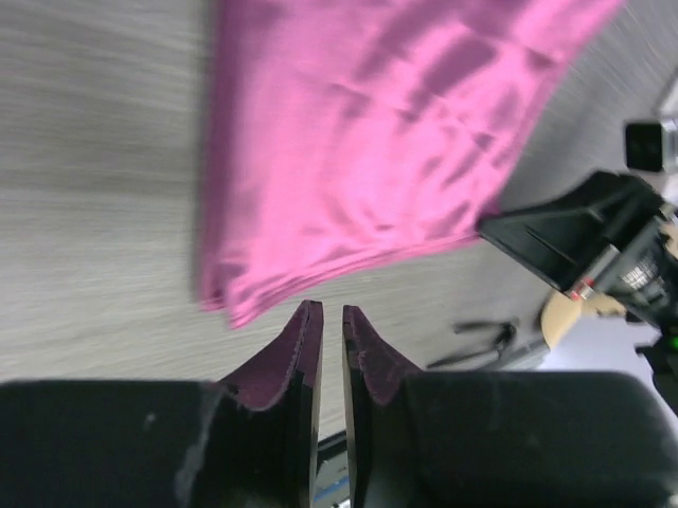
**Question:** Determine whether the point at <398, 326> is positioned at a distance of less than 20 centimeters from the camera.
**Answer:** No

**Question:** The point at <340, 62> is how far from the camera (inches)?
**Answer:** Approximately 6.8 inches

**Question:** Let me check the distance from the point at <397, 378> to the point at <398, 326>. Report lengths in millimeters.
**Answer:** Approximately 276 millimeters

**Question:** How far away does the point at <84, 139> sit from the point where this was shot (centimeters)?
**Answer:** Approximately 13.2 centimeters

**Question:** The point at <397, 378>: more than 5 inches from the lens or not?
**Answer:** No

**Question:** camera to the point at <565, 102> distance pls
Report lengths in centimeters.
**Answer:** Approximately 32.7 centimeters

